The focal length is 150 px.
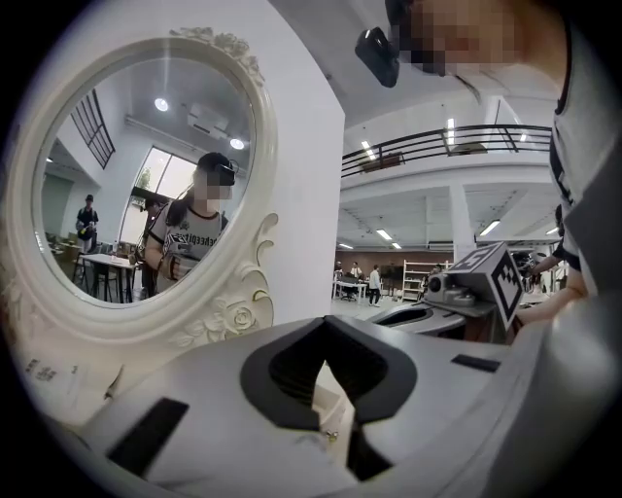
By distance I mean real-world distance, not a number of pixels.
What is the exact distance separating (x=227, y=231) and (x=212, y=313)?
0.486ft

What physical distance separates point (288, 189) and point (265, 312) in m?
0.31

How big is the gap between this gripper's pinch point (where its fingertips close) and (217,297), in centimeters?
21.5

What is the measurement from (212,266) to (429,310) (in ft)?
0.98

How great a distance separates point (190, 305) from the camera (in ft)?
0.59

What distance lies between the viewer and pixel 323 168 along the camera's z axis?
0.51 meters

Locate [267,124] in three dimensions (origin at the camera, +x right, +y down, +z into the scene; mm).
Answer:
(-106, -277, 263)

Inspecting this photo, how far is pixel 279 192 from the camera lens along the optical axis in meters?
0.34

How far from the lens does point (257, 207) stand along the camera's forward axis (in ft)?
0.89

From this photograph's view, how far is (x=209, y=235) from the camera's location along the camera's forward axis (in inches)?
8.74

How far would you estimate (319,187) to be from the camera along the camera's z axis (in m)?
0.49

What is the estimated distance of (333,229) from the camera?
0.58 m

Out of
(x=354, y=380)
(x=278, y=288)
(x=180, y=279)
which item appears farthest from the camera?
(x=278, y=288)

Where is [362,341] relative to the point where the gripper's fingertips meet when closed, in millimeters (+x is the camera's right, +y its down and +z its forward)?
(18, -2, -39)

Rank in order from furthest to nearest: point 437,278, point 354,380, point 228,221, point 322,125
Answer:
point 322,125 > point 228,221 > point 437,278 > point 354,380

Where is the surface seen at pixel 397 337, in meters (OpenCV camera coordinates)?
(0.046, 0.050, 0.069)

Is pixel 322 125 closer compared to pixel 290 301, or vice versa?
pixel 290 301

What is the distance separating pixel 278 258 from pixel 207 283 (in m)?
0.17

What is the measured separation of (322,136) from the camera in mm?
502

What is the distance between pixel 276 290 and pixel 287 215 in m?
0.19

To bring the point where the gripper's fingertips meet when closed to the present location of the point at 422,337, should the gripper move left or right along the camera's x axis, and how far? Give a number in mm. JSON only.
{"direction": "right", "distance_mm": 51}

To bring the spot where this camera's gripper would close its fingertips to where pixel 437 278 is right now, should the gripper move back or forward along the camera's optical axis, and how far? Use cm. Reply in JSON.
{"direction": "forward", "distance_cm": 2.6}

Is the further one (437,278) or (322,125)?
(322,125)

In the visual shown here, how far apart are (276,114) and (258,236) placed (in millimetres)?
342

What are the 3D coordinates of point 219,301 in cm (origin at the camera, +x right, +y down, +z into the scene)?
(-17.0, 9.3, 22.6)

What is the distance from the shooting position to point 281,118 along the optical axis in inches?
12.77

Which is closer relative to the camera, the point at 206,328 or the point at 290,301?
the point at 206,328
